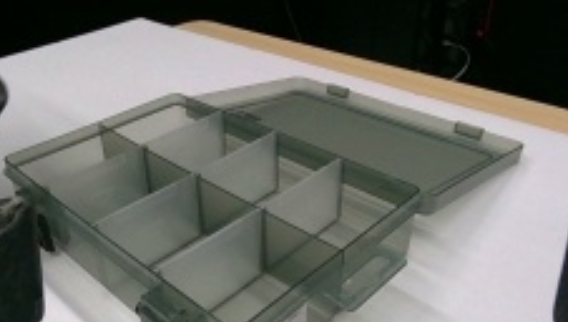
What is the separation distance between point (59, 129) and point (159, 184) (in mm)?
165

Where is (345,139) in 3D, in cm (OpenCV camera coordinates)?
(4.4, -1.5, 40.4)

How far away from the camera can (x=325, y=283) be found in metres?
0.223

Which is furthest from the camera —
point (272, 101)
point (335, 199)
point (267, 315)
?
point (272, 101)

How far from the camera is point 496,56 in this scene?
172.7 cm

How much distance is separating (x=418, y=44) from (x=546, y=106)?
1323 millimetres

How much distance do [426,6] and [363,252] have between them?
1630 millimetres

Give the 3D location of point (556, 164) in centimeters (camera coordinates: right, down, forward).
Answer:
(18.1, 0.3, 37.7)

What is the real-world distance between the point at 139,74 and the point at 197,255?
339 mm

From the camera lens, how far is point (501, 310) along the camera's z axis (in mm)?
262

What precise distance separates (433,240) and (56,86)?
384mm

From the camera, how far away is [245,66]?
54.1 cm

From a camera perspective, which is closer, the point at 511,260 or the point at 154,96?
the point at 511,260

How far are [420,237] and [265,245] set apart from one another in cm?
9.5

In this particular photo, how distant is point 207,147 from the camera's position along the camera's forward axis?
0.348 m

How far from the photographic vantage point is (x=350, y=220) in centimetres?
30.6

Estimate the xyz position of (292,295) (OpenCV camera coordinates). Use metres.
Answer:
(0.003, 0.053, 0.214)

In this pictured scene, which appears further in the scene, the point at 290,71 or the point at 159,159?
the point at 290,71

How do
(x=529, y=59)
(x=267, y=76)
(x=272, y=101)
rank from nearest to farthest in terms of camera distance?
1. (x=272, y=101)
2. (x=267, y=76)
3. (x=529, y=59)

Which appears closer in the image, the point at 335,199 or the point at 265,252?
the point at 265,252

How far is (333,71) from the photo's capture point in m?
0.530

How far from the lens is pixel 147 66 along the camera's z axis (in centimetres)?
55.1

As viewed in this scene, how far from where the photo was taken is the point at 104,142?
0.336 metres
